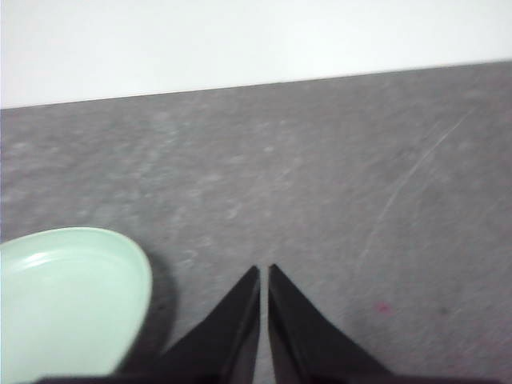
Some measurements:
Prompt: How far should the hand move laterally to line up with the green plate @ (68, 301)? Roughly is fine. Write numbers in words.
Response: One hundred fifty-five millimetres to the left

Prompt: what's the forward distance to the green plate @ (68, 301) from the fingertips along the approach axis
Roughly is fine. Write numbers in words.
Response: One hundred thirty-four millimetres

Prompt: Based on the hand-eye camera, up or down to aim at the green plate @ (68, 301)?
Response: Down

